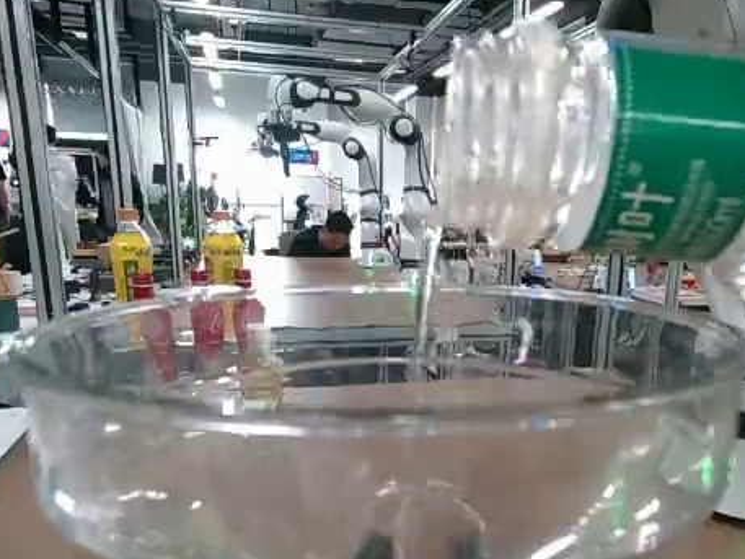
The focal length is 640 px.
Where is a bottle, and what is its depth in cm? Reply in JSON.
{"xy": [129, 246], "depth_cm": 95.8}
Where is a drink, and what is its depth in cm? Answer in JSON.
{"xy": [222, 246], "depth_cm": 103.2}
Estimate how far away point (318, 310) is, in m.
0.217
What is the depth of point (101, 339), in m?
0.149
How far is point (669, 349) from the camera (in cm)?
16.4
